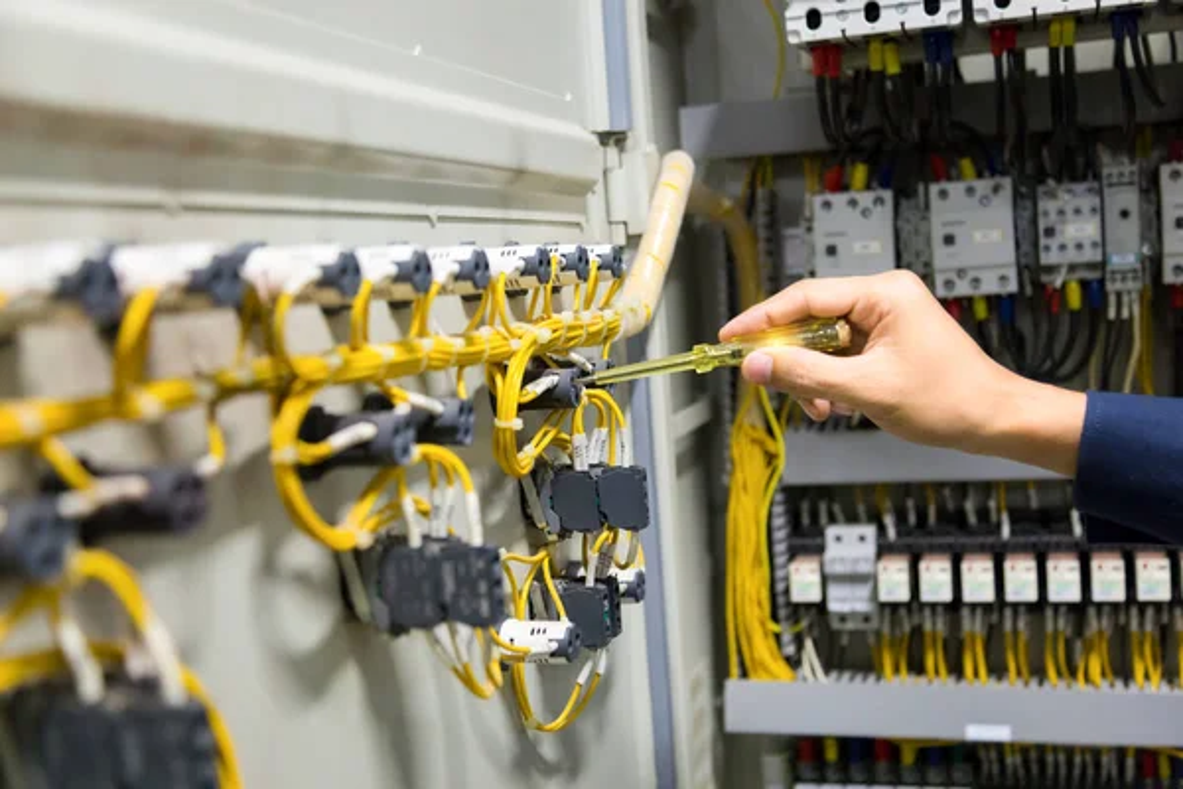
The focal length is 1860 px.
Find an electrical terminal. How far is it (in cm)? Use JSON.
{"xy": [304, 273], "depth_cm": 73.7}
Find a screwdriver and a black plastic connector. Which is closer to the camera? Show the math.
Screwdriver: pixel (732, 352), depth ≈ 95.9 cm
Black plastic connector: pixel (144, 513), depth ≈ 67.1 cm
Compare the depths: 67.1 < 95.9
Answer: black plastic connector
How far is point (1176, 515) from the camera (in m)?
1.00
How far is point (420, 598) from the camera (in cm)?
79.3
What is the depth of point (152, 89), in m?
0.72
